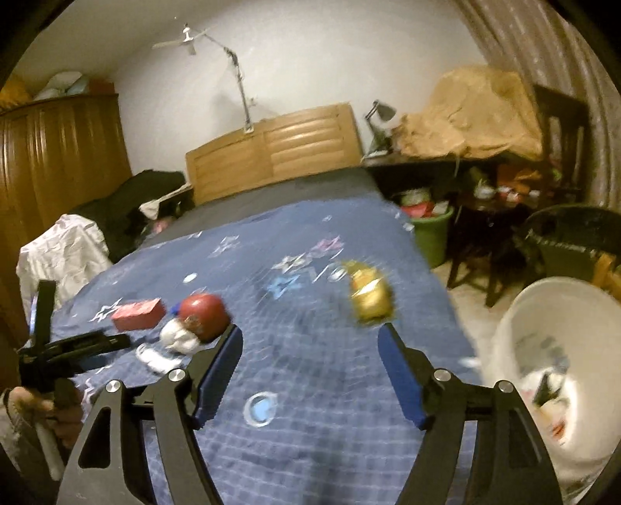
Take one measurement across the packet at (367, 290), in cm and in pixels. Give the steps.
Real size ≈ 5.2 cm
Edges: (350, 295), (390, 285)
Size in pixels = sqrt((390 - 350)^2 + (295 - 285)^2) = 41 px
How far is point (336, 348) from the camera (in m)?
0.248
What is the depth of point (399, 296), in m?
0.297
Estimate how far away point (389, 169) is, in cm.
116.5
